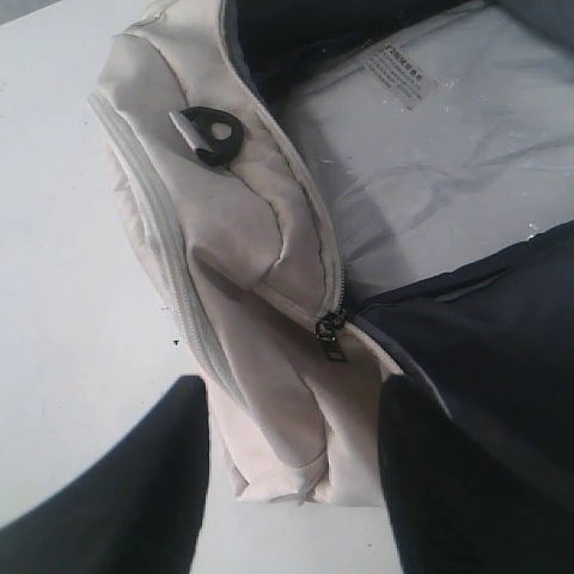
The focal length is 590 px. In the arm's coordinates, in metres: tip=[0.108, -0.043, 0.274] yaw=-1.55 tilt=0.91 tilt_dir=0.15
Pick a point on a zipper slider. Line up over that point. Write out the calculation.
Zipper slider: at (330, 323)
Where the gripper would land: (365, 552)
Offset right in the picture ≈ -0.002 m
Offset up in the picture ≈ 0.083 m
Picture right, in the arm's axes = (cos(yaw), sin(yaw)) = (cos(-1.55), sin(-1.55)) = (0.021, -1.000)
Picture up, in the arm's axes = (-sin(yaw), cos(yaw)) = (1.000, 0.021)
Move = offset right * picture right + offset up * picture up = -0.002 * (0.021, -1.000) + 0.083 * (1.000, 0.021) = (0.083, 0.004) m
Target = tip + move = (0.108, -0.043) + (0.083, 0.004) = (0.191, -0.039) m
Length of the move = sqrt(0.083^2 + 0.004^2) = 0.083 m
Lined up before moving (within 0.02 m)? 0.083 >= 0.02, so no
